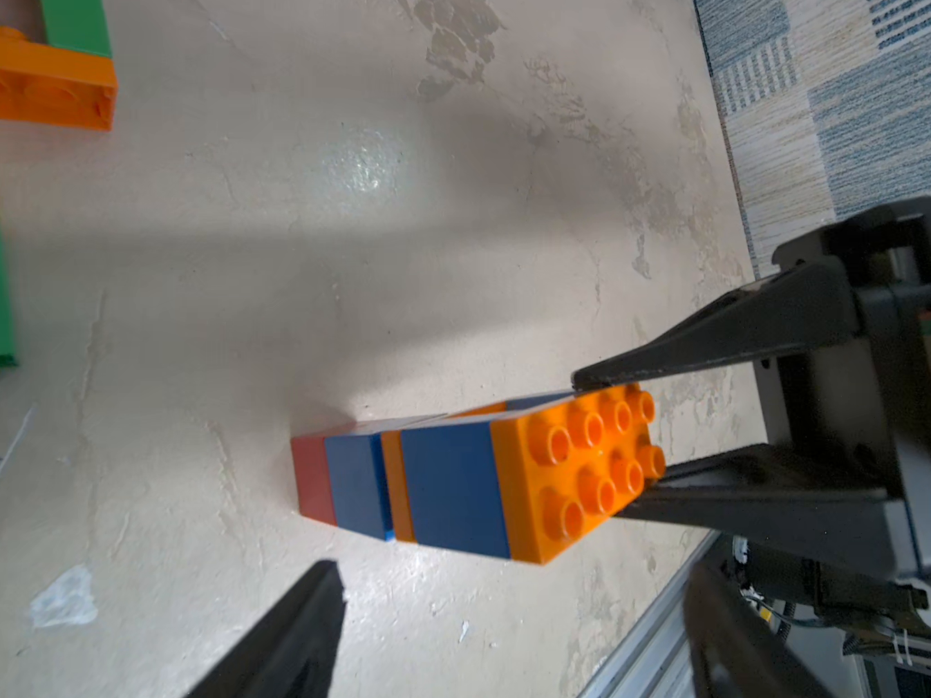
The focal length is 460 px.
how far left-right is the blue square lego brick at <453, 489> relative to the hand Measured left/right from the fingertips, the blue square lego brick at <453, 489> sits 1.7 cm to the left.
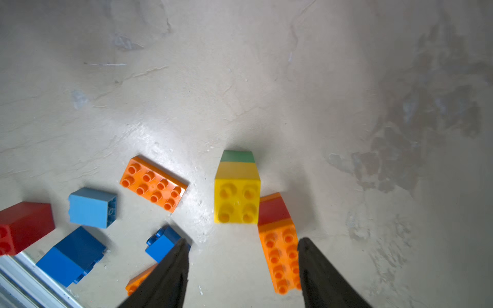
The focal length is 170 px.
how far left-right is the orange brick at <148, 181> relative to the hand Measured left/right from the fingertips, the orange brick at <148, 181> sits 10.2 cm to the left.
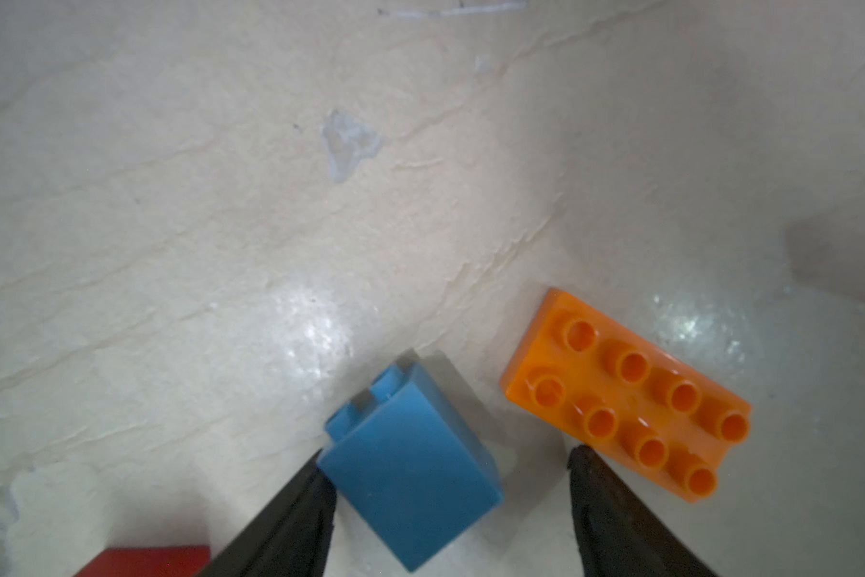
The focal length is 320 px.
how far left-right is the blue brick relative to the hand Measured left/right from the fingertips, the blue brick sits 1.2 cm to the left.
